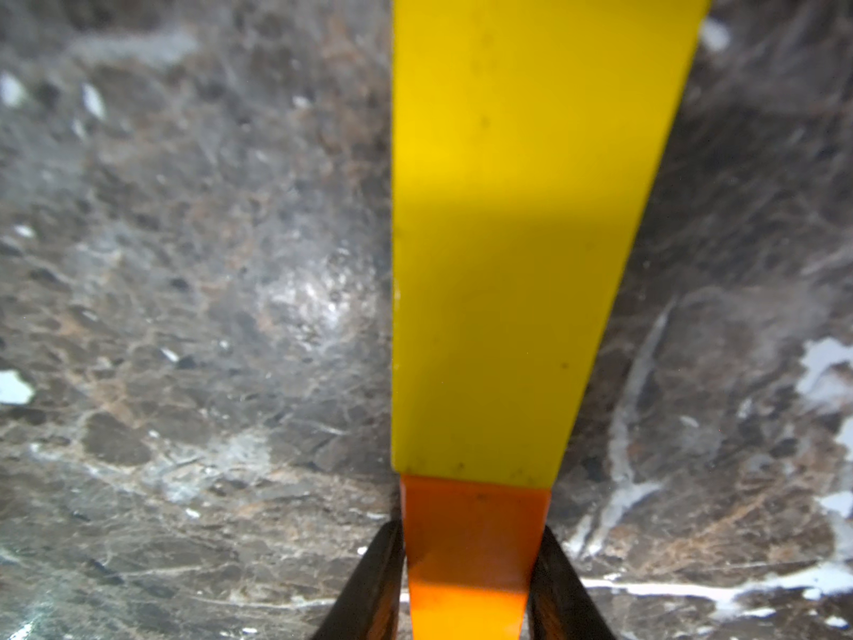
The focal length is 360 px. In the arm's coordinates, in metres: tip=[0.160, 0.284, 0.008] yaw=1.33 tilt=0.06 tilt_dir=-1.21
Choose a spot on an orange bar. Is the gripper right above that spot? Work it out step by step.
Orange bar: at (474, 527)
Where the gripper would land: (463, 533)
Error right in the image ≈ 0.003 m
Error up in the image ≈ 0.022 m
Image right, in the arm's axes = (cos(yaw), sin(yaw)) = (cos(1.33), sin(1.33)) = (0.238, 0.971)
Image up, in the arm's axes = (-sin(yaw), cos(yaw)) = (-0.971, 0.238)
Move = error right × image right + error up × image up = 0.003 × (0.238, 0.971) + 0.022 × (-0.971, 0.238) = (-0.021, 0.008) m
Goal = tip + move = (0.160, 0.284) + (-0.021, 0.008) = (0.139, 0.292) m
Distance to move = √((-0.021)² + 0.008²) = 0.022 m
Lined up (within 0.02 m)? 0.022 ≥ 0.02, so no
